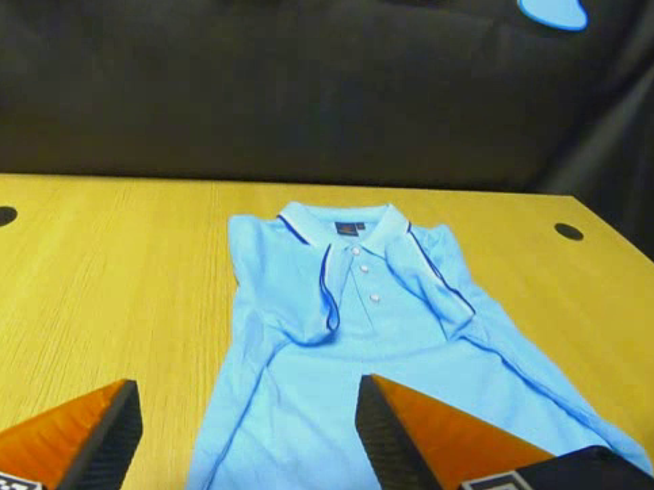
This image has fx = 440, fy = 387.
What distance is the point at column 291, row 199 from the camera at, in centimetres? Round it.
57
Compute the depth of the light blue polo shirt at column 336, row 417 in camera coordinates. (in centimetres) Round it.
29
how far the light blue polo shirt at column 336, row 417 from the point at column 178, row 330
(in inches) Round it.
6
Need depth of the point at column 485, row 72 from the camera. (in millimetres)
562
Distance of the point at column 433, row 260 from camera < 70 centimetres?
Yes.
